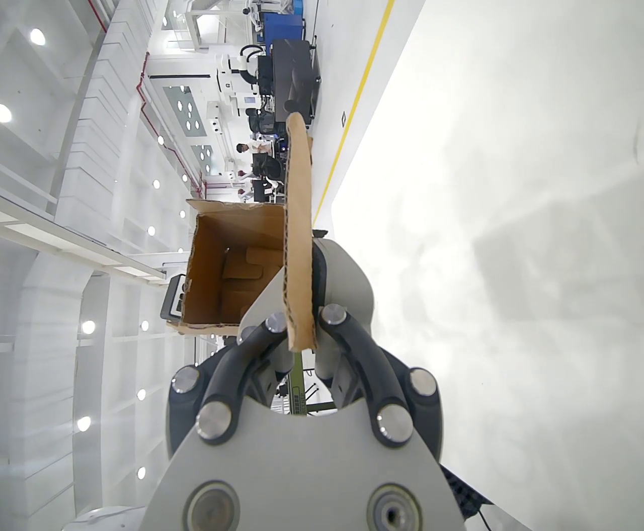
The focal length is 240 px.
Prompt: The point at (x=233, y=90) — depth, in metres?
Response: 2.841 metres

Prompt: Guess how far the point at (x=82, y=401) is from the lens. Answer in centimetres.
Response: 347.9 centimetres

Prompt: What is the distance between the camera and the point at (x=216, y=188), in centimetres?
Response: 683.3 centimetres

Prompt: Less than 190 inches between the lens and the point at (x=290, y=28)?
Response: yep

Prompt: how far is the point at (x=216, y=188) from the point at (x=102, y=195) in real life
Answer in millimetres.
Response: 3130 millimetres

